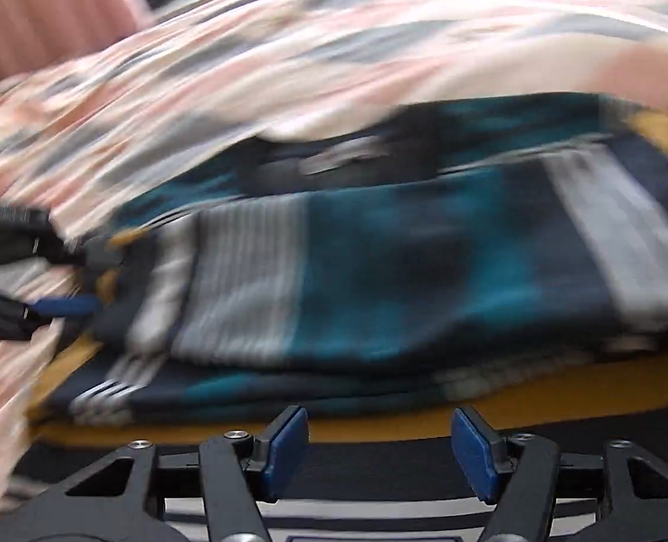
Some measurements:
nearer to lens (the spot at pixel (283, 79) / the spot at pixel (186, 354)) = the spot at pixel (186, 354)
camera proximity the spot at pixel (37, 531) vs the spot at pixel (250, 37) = the spot at pixel (37, 531)
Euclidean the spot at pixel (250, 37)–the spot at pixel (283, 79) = 25 centimetres
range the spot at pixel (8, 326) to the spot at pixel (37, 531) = 28 centimetres
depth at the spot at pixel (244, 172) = 37 centimetres
